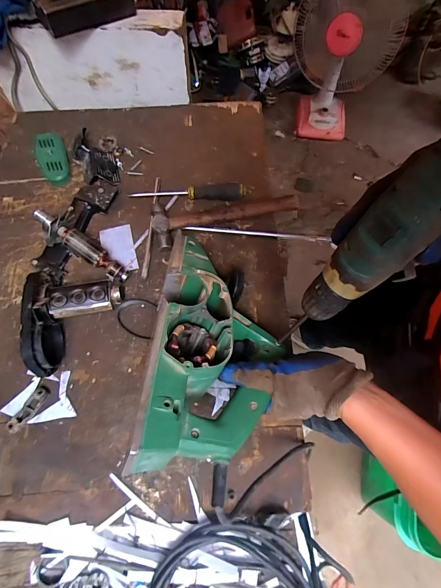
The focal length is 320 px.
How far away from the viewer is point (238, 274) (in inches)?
17.63

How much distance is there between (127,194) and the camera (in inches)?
21.05

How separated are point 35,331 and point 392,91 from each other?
2.005 metres

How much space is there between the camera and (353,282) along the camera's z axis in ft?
0.912

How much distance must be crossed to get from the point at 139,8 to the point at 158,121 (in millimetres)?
178

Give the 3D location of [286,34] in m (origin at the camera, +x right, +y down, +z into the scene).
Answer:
(0.325, -1.283, 1.568)

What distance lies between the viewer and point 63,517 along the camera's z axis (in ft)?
1.230

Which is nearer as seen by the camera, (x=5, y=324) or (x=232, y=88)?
(x=5, y=324)

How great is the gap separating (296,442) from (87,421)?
0.277m

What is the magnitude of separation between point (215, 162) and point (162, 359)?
38.9cm

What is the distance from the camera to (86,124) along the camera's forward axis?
58.6 cm

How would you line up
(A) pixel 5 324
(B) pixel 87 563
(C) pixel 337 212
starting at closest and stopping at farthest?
1. (B) pixel 87 563
2. (A) pixel 5 324
3. (C) pixel 337 212

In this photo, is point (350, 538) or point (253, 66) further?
point (253, 66)

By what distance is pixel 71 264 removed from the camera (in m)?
0.495

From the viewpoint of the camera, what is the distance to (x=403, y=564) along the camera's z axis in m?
1.052

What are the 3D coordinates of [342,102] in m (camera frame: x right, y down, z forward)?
(0.606, -0.955, 1.580)

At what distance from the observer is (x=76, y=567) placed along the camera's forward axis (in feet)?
1.193

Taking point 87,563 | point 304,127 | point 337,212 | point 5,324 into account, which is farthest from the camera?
point 304,127

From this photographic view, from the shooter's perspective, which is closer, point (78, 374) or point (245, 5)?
point (78, 374)

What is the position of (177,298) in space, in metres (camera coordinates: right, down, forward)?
(-0.056, 0.006, 0.414)

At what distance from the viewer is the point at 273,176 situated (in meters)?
1.508

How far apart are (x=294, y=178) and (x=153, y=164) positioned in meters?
1.113

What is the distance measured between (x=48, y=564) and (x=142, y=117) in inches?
27.03
